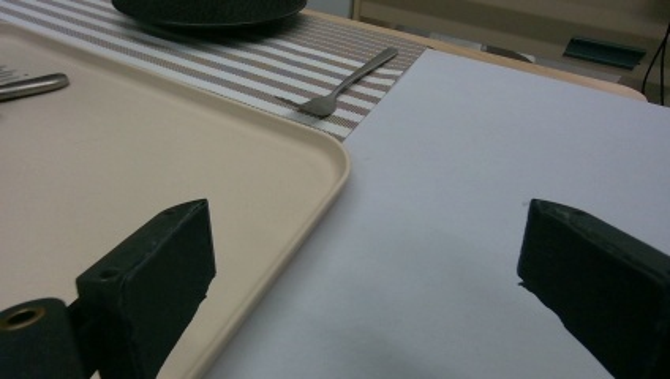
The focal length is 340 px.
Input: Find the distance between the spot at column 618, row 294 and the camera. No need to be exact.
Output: The spot at column 618, row 294 sits about 7 centimeters away.
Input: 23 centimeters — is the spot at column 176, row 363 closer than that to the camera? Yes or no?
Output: yes
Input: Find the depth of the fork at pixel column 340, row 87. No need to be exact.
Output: Maybe 28 centimeters.
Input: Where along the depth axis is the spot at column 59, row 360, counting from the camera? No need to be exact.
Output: Roughly 5 centimeters from the viewpoint.
